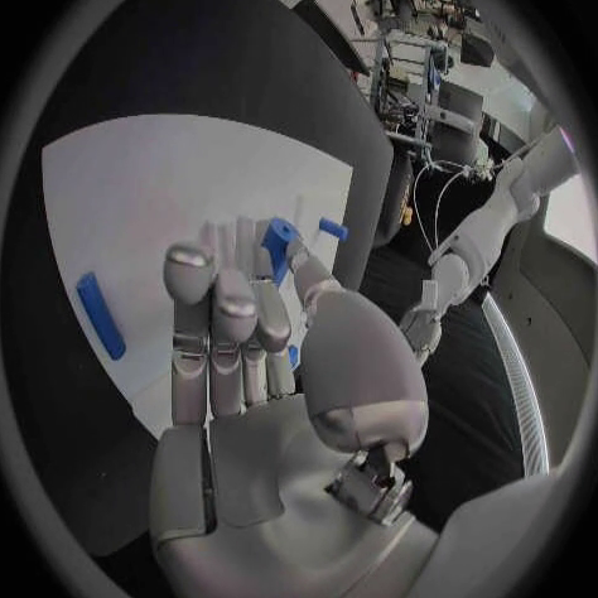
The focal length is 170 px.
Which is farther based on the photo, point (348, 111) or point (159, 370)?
point (348, 111)

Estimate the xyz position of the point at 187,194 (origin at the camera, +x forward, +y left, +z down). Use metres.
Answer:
(0.098, 0.080, -0.060)

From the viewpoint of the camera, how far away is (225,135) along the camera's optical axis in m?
0.100

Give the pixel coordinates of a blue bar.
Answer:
[100, 313]

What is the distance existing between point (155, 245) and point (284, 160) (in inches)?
5.40

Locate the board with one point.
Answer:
(136,198)

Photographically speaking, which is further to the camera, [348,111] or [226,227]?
[348,111]

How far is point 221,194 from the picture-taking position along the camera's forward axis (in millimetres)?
119

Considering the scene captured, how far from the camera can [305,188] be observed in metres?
0.198

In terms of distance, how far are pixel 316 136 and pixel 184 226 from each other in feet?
0.586

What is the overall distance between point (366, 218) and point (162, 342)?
1.721ft

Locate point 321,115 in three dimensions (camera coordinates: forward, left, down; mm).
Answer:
(169, -30, -189)

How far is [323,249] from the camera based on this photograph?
0.295 meters

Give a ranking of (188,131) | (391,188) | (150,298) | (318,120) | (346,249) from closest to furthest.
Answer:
(188,131) < (150,298) < (318,120) < (346,249) < (391,188)

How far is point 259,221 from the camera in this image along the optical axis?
16.2 cm

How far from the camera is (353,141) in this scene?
0.254 meters

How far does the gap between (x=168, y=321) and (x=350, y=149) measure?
13.18 inches

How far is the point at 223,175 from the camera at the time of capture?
4.50 inches

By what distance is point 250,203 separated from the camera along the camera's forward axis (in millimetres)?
145
